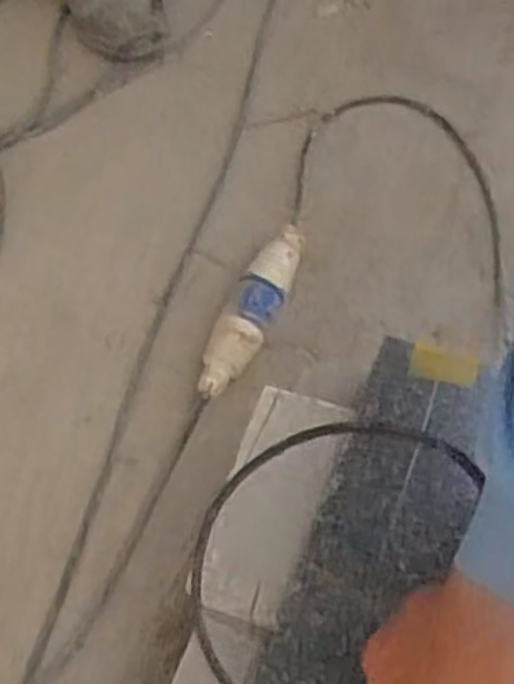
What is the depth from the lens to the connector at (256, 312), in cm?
85.2
